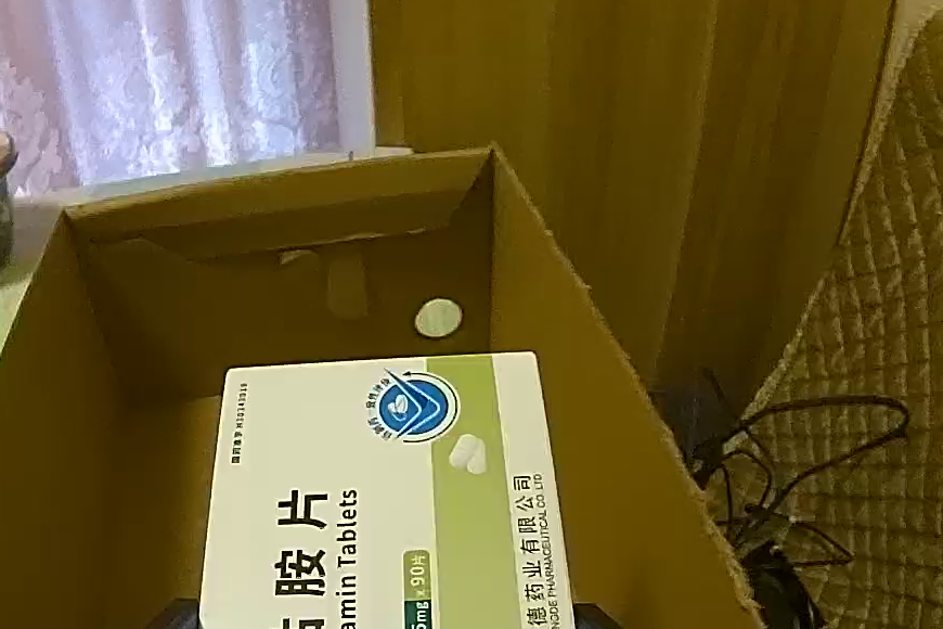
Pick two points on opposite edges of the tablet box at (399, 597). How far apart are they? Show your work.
Physical size ≈ 6.3 cm
Endpoints: (199, 599), (571, 597)
Size in pixels = √((571 - 199)² + (599 - 597)²) = 372 px
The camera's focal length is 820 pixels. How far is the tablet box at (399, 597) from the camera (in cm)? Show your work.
Distance = focal length × physical size / size in pixels = 820 × 6.3 / 372 = 13.9 cm
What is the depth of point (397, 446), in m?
0.147
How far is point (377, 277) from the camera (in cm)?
40.1
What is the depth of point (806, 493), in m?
0.718
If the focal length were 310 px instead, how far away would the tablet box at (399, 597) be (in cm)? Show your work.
Distance = focal length × physical size / size in pixels = 310 × 6.3 / 372 = 5.2 cm
